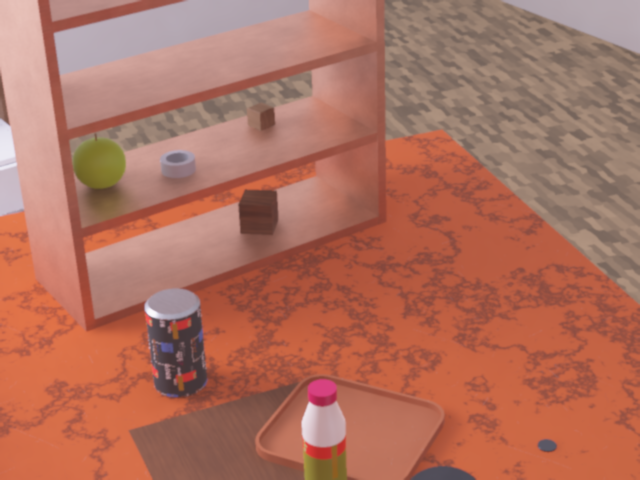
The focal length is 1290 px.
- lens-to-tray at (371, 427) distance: 1.5 meters
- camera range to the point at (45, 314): 1.8 meters
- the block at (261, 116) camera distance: 1.9 meters
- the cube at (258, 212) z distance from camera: 1.9 meters
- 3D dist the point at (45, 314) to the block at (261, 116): 0.4 meters
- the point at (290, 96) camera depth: 4.3 meters
